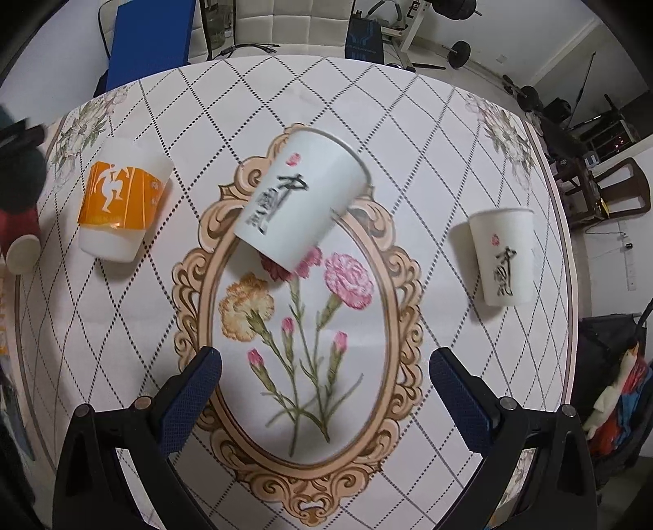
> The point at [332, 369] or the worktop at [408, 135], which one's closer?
point at [332, 369]
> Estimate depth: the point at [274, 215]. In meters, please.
0.141
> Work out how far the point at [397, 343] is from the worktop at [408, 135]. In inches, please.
8.4
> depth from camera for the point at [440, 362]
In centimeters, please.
10.0
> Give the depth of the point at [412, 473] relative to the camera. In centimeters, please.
18.3
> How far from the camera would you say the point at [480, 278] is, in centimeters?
21.9
